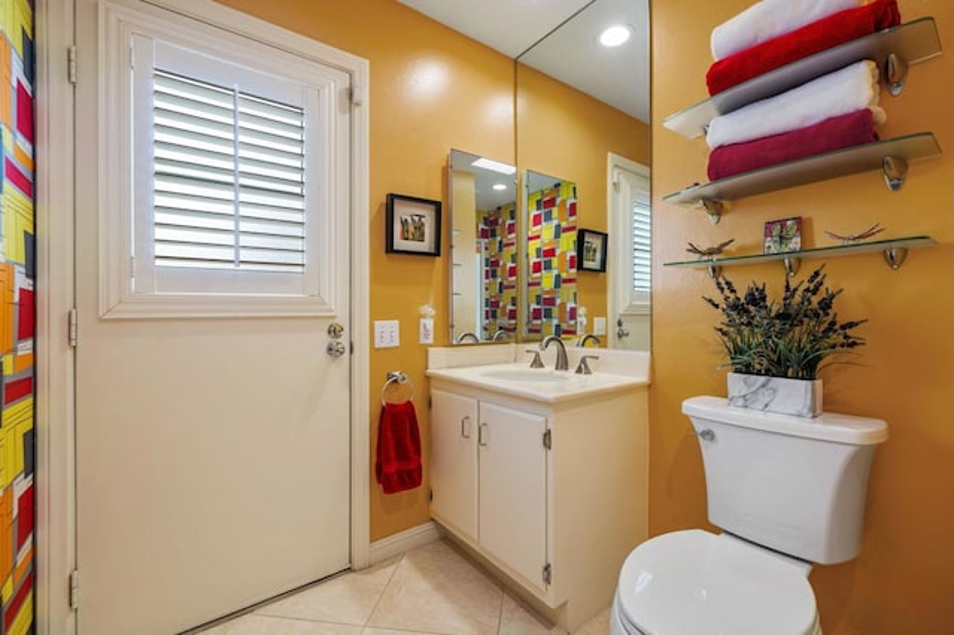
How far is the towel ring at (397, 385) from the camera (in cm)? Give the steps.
Endpoints: (397, 370), (397, 403)
Actual span ≈ 14.8 cm
Span in pixels = 403 − 370 = 33 px
Focal length ≈ 420 px
Distance = focal length × actual span / span in pixels = 420 × 14.8 / 33 = 188.4 cm
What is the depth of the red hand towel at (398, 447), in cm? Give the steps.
Endpoints: (391, 402), (396, 493)
Actual span ≈ 39.7 cm
Span in pixels = √((396 − 391)² + (493 − 402)²) = 91 px
Distance = focal length × actual span / span in pixels = 420 × 39.7 / 91 = 183.2 cm
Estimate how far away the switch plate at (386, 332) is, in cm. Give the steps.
Endpoints: (386, 320), (386, 348)
Actual span ≈ 12.8 cm
Span in pixels = 348 − 320 = 28 px
Distance = focal length × actual span / span in pixels = 420 × 12.8 / 28 = 192.0 cm
